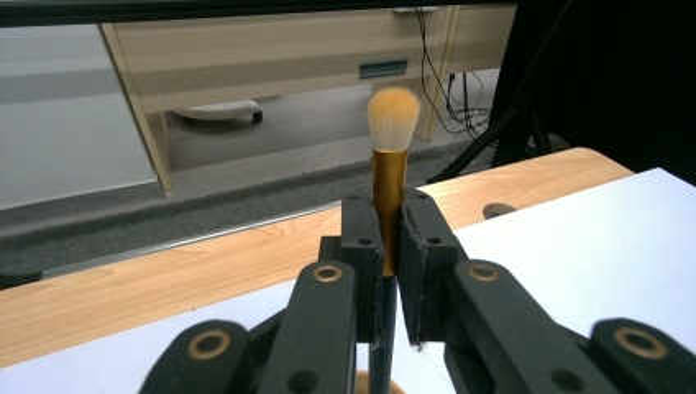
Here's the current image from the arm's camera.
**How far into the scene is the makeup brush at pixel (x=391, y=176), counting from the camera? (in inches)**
4 inches.

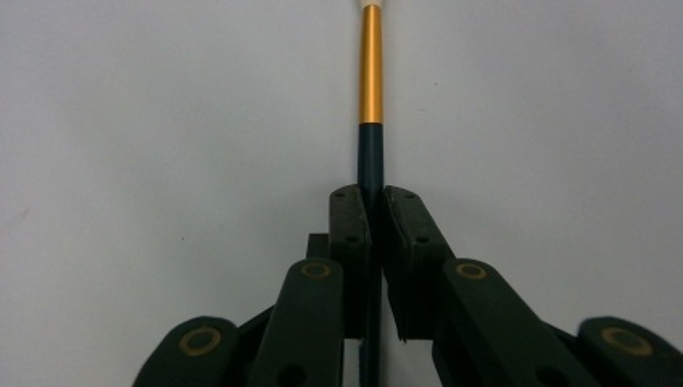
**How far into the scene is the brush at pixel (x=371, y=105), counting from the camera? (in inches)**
4 inches.

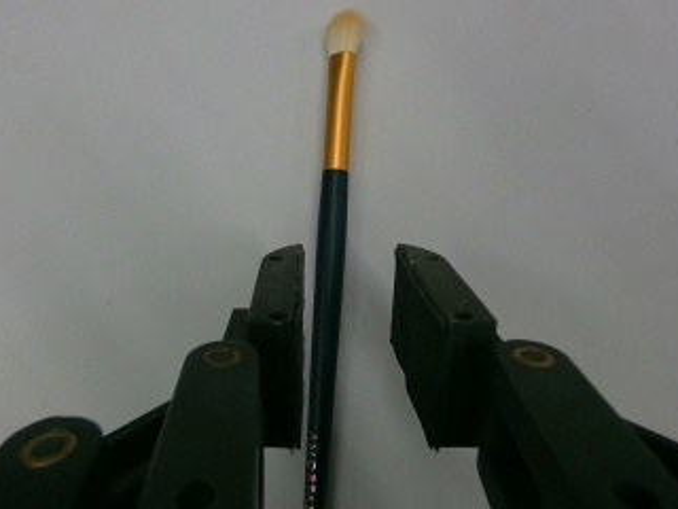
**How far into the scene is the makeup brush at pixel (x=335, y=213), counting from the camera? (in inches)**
5 inches.

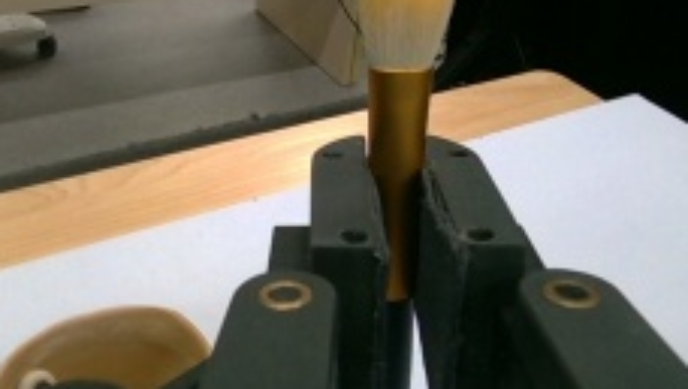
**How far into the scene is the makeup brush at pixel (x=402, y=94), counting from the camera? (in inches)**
4 inches.

